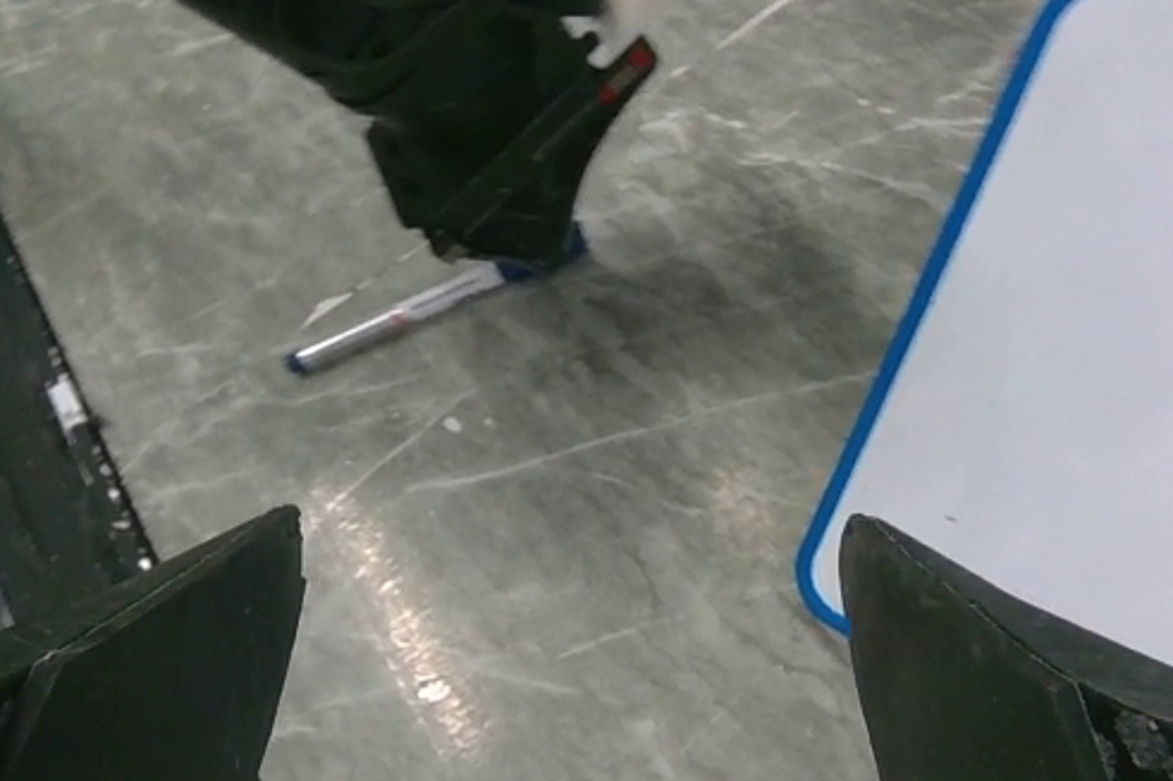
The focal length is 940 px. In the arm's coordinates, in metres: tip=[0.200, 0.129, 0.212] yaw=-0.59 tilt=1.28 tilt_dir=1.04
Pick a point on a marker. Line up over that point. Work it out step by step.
Marker: at (428, 314)
Spot straight below the gripper: (691, 694)
Offset right in the picture ≈ -0.110 m
Offset up in the picture ≈ 0.161 m
Picture right, in the arm's axes = (cos(yaw), sin(yaw)) = (cos(-0.59), sin(-0.59)) = (0.831, -0.556)
Picture up, in the arm's axes = (-sin(yaw), cos(yaw)) = (0.556, 0.831)
Move = offset right * picture right + offset up * picture up = -0.110 * (0.831, -0.556) + 0.161 * (0.556, 0.831) = (-0.002, 0.195) m
New position = tip + move = (0.200, 0.129) + (-0.002, 0.195) = (0.198, 0.324) m
Length of the move = sqrt((-0.002)^2 + 0.195^2) = 0.195 m
Already lined up (within 0.02 m)? 0.195 >= 0.02, so no
